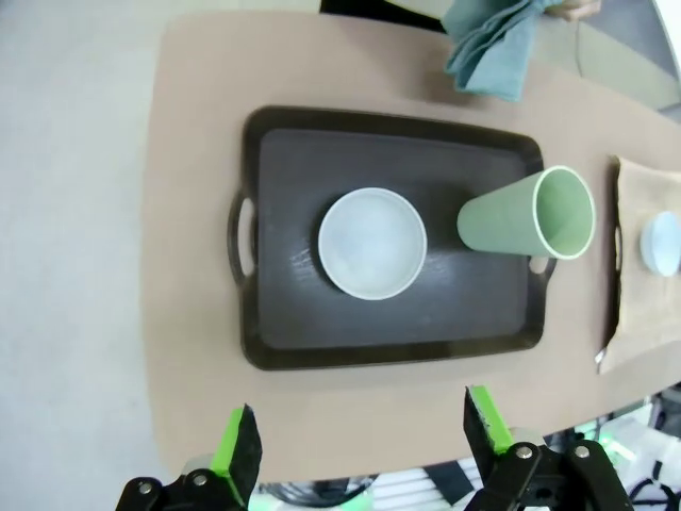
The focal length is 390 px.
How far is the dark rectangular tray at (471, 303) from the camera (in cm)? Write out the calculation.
Actual span ≈ 30.7 cm
Edges: (384, 115), (396, 361)
Span in the image = √((396 - 384)² + (361 - 115)²) = 246 px
Depth = focal length × actual span / span in the image = 390 × 30.7 / 246 = 48.7 cm
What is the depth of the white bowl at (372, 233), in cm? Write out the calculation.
Actual span ≈ 13.2 cm
Edges: (372, 187), (372, 299)
Span in the image = 299 - 187 = 112 px
Depth = focal length × actual span / span in the image = 390 × 13.2 / 112 = 46.0 cm
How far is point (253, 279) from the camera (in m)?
0.43
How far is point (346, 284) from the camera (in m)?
0.43
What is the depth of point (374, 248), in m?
0.44
